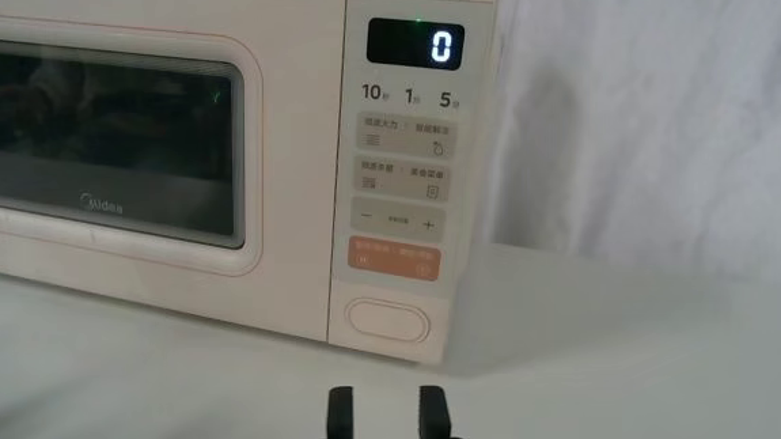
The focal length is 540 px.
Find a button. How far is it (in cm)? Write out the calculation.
Pixel: (389, 314)
Edge pixels: (347, 312), (428, 328)
Apparent span = √((428 - 347)² + (328 - 312)²) = 83 px
Real span ≈ 5.5 cm
Depth = focal length × real span / apparent span = 540 × 5.5 / 83 = 35.8 cm
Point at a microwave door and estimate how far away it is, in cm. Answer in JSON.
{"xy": [90, 154], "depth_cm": 37.3}
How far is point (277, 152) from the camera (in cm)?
33.5
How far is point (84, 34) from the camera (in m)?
0.332
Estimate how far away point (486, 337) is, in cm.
42.6
